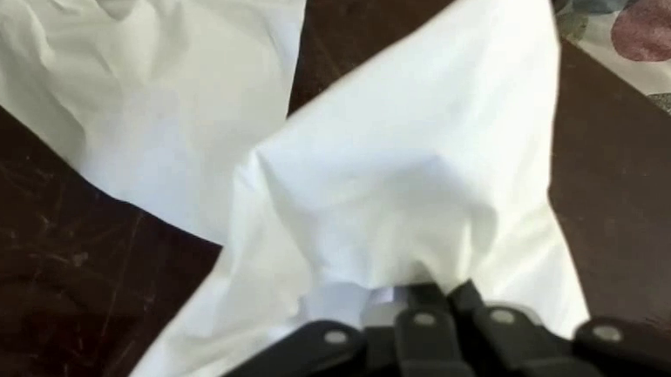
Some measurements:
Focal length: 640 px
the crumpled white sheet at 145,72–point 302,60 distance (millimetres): 68
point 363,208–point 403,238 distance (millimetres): 11
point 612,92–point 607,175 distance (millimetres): 42
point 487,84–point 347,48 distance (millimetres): 141
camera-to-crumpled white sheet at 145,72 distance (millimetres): 218
